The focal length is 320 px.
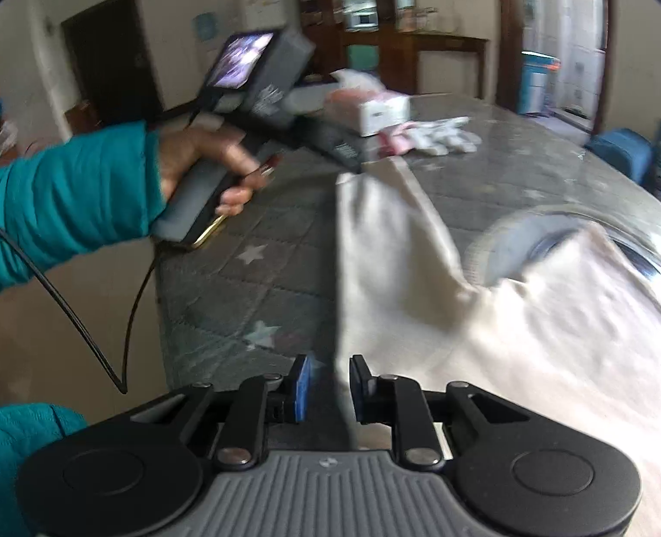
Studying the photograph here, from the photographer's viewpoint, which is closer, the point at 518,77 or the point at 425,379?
the point at 425,379

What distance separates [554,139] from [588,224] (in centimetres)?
29.3

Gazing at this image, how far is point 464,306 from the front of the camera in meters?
0.195

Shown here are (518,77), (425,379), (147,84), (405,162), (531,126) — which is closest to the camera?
(425,379)

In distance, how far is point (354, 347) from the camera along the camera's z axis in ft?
0.624

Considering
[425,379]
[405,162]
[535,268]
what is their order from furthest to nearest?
1. [405,162]
2. [535,268]
3. [425,379]

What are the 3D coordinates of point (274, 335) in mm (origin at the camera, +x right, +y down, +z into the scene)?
(-37, 45, 210)

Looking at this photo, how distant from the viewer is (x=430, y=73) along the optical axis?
188.4 centimetres

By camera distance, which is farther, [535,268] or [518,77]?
[518,77]

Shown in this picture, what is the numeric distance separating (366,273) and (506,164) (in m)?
0.284

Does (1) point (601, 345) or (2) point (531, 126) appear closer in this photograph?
(1) point (601, 345)

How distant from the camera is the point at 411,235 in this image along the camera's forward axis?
0.266 m

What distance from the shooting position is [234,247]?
28.2 centimetres

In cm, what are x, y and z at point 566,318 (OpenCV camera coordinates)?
(17.8, 3.4, 19.2)

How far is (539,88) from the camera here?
203.6 centimetres

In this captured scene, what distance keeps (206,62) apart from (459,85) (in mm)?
2655

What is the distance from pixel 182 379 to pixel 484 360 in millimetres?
193

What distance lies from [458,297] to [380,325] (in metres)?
0.056

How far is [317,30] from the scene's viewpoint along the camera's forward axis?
2.798 m

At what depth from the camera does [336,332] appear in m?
0.207

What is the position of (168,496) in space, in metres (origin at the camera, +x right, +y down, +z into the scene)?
(-0.028, 0.038, 0.039)

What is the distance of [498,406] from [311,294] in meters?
0.173

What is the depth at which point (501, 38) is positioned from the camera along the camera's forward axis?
1481 mm
